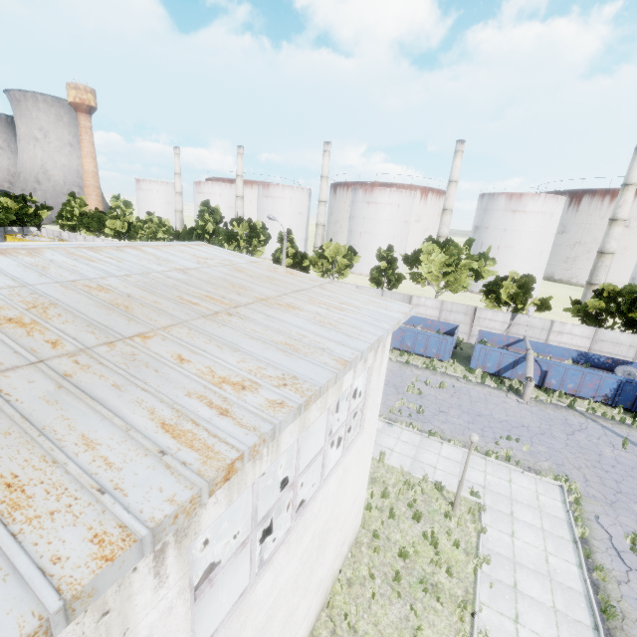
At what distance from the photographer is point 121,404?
326cm

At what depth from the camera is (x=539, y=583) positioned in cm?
998

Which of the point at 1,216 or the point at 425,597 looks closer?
the point at 425,597

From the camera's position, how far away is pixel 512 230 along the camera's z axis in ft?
172

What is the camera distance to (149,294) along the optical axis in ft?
20.7

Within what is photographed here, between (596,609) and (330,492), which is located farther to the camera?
(596,609)

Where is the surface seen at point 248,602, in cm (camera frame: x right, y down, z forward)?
(-103, 415, 466)

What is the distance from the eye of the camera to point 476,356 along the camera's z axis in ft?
80.6

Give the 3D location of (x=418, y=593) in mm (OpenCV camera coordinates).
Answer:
(2952, 8121, 9398)

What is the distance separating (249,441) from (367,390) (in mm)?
5508

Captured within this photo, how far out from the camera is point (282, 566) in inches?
217

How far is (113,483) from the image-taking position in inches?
96.2

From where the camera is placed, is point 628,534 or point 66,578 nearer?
point 66,578

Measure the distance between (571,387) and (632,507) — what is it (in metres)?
10.3

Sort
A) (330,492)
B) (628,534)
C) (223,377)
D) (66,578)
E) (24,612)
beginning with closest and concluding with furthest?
1. (24,612)
2. (66,578)
3. (223,377)
4. (330,492)
5. (628,534)

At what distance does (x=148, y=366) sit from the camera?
3973mm

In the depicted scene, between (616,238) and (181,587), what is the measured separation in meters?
64.6

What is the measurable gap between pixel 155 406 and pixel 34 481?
1089 mm

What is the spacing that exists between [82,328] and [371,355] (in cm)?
564

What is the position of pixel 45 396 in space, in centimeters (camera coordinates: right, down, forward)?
(-272, 78, 317)

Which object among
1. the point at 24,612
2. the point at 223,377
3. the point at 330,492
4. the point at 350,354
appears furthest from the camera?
the point at 330,492

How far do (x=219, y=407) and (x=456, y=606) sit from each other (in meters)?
10.5

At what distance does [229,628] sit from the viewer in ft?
14.2
